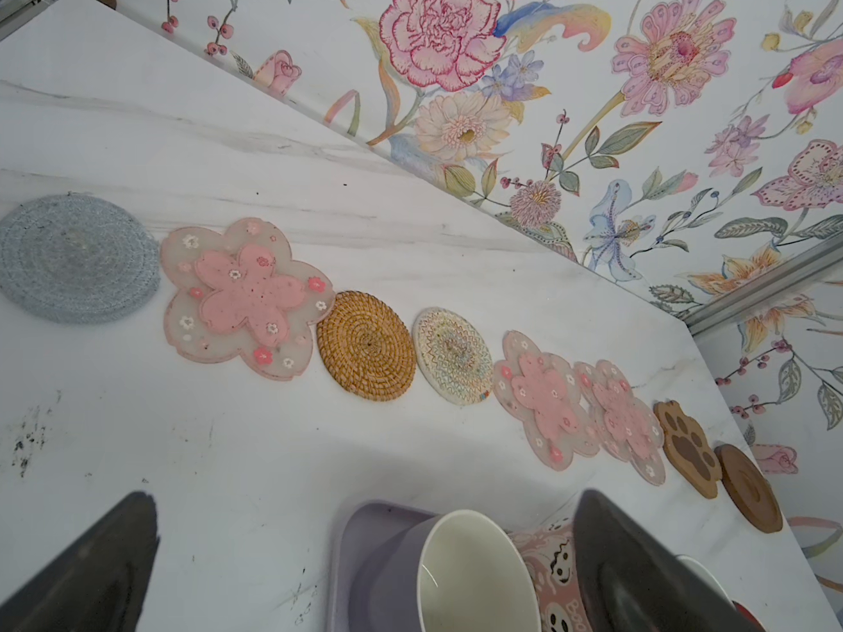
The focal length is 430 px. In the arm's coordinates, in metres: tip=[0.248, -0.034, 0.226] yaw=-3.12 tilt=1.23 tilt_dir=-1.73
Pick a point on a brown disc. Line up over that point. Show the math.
Brown disc: at (365, 345)
Going straight down, the gripper lands at: (173, 619)
Gap right in the picture ~ 0.119 m
Gap up in the picture ~ 0.198 m
Picture right, in the arm's axes = (cos(yaw), sin(yaw)) = (cos(-3.12), sin(-3.12)) = (-1.000, -0.022)
Picture up, in the arm's axes = (-sin(yaw), cos(yaw)) = (0.022, -1.000)
Move = gap right * picture right + gap up * picture up = 0.119 * (-1.000, -0.022) + 0.198 * (0.022, -1.000) = (-0.115, -0.201) m
New position = tip + move = (0.248, -0.034) + (-0.115, -0.201) = (0.133, -0.235) m
Distance to move = sqrt((-0.115)**2 + (-0.201)**2) = 0.232 m
Lined up to begin with (within 0.02 m)? 0.232 >= 0.02, so no
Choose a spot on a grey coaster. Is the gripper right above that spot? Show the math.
Grey coaster: at (70, 249)
Going straight down, the gripper lands at: (173, 619)
Gap right in the picture ~ -0.129 m
Gap up in the picture ~ 0.199 m
Picture right, in the arm's axes = (cos(yaw), sin(yaw)) = (cos(-3.12), sin(-3.12)) = (-1.000, -0.022)
Picture up, in the arm's axes = (-sin(yaw), cos(yaw)) = (0.022, -1.000)
Move = gap right * picture right + gap up * picture up = -0.129 * (-1.000, -0.022) + 0.199 * (0.022, -1.000) = (0.133, -0.196) m
New position = tip + move = (0.248, -0.034) + (0.133, -0.196) = (0.381, -0.230) m
Distance to move = sqrt(0.133**2 + (-0.196)**2) = 0.237 m
Lined up (within 0.02 m)? 0.237 >= 0.02, so no
